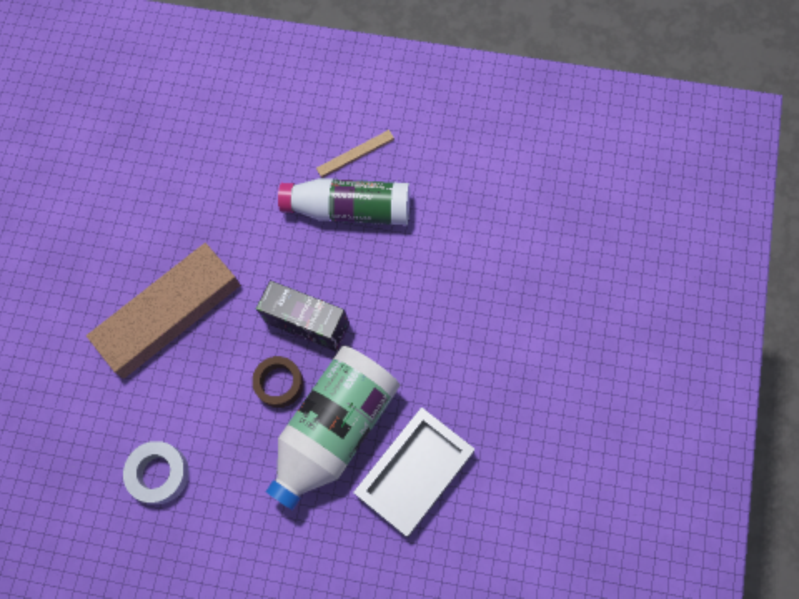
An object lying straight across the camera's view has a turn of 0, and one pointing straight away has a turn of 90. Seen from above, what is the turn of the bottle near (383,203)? 5 degrees.
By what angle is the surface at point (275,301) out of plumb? 90 degrees.
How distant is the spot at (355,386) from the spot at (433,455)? 0.104 m.
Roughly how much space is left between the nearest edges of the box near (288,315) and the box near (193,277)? 0.040 m.
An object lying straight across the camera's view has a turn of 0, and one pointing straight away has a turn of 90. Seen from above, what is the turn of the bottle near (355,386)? 56 degrees.
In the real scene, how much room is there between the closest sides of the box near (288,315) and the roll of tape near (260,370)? 0.027 m.
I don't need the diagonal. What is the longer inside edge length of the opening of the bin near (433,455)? 0.084 m.
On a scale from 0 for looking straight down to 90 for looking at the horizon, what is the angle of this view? 19 degrees.
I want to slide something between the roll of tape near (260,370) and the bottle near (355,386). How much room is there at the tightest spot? 0.018 m.
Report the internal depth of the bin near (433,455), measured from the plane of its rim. 0.015 m.
